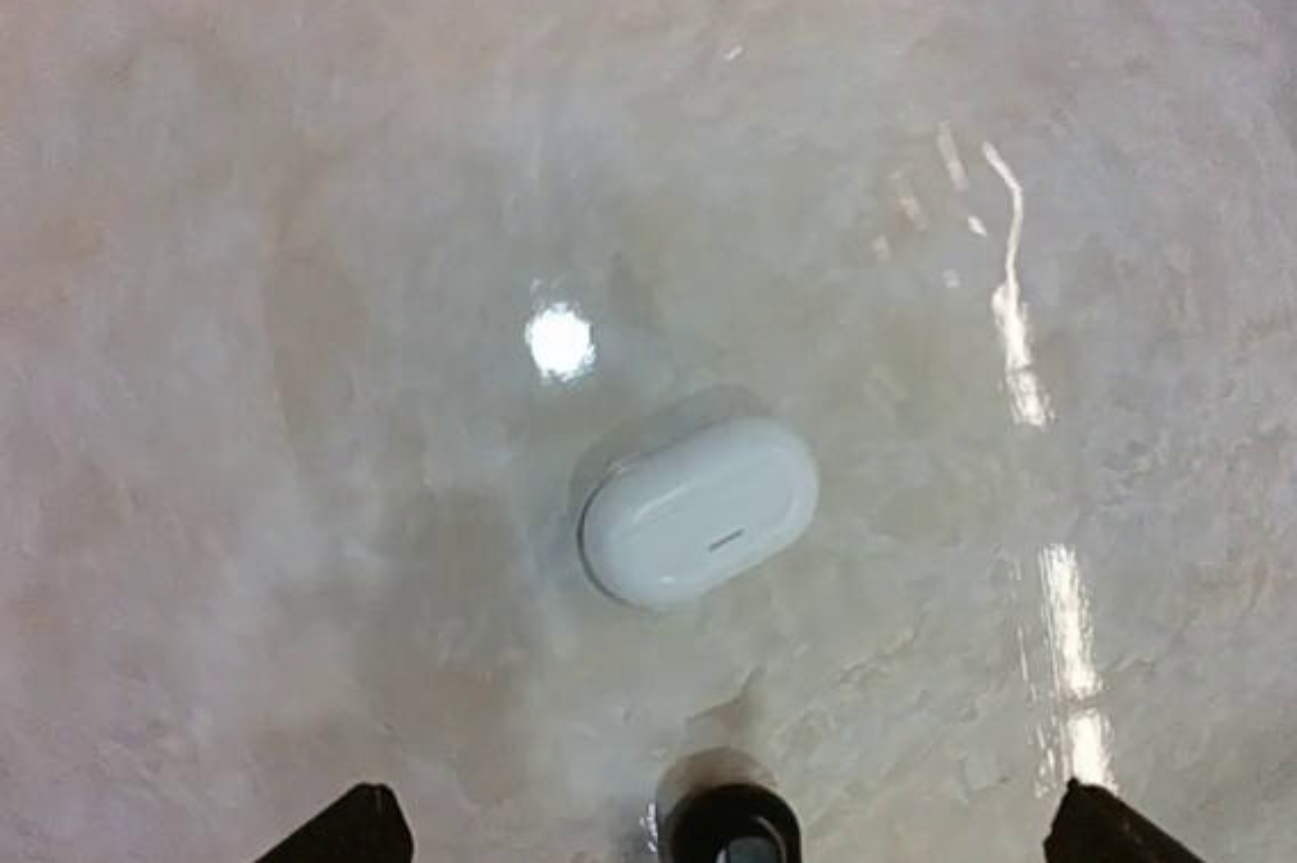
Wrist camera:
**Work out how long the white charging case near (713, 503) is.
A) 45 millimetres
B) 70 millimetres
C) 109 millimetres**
B

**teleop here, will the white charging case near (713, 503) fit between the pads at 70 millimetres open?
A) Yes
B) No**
A

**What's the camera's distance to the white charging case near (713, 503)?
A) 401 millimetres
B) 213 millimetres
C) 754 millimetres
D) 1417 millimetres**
B

